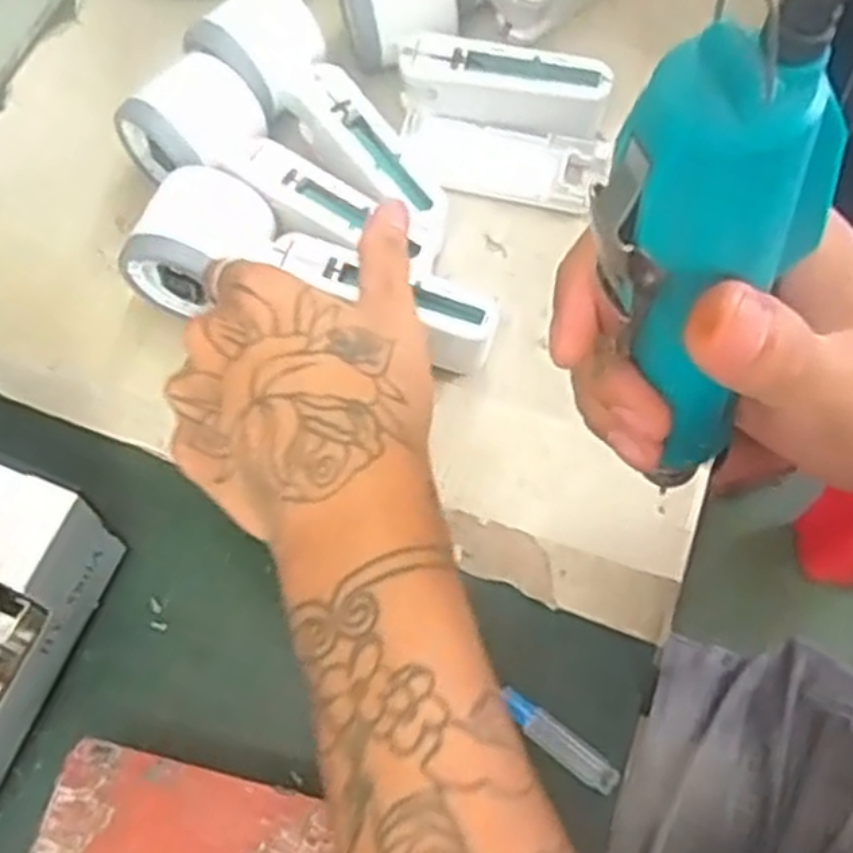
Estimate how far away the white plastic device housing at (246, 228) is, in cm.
43.8
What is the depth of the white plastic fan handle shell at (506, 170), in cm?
49.1
